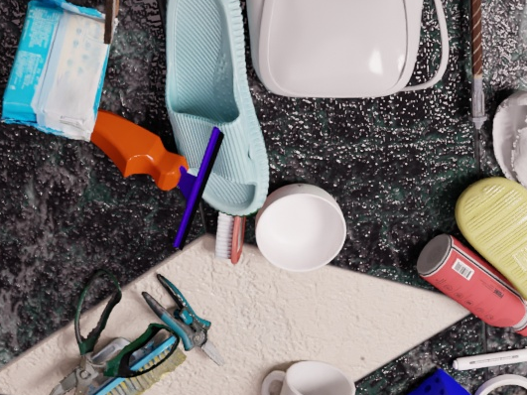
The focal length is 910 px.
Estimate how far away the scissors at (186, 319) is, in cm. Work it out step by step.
Edges: (147, 293), (216, 364)
Physical size across the line of sight ≈ 12.3 cm
Size in the image = √((216 − 147)² + (364 − 293)²) = 99 px
Depth = focal length × physical size ÷ size in the image = 910 × 12.3 ÷ 99 = 113.1 cm
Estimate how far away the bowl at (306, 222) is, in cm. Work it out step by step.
Edges: (255, 226), (346, 227)
Physical size across the line of sight ≈ 10.7 cm
Size in the image = √((346 − 255)² + (227 − 226)²) = 91 px
Depth = focal length × physical size ÷ size in the image = 910 × 10.7 ÷ 91 = 107.0 cm
